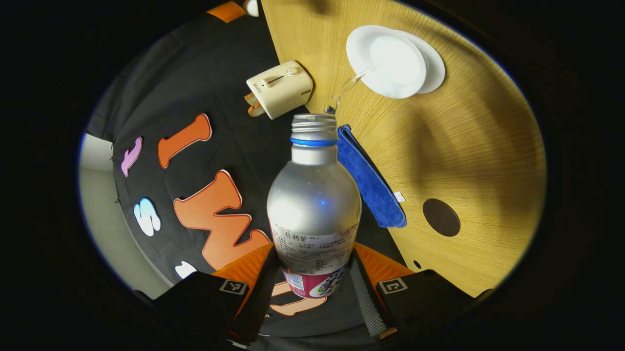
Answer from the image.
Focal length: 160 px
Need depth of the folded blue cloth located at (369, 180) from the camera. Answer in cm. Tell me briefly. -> 41.6cm.
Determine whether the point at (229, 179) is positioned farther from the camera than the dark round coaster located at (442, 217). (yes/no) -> yes
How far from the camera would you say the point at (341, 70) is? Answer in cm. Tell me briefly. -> Somewhere near 23.5cm.
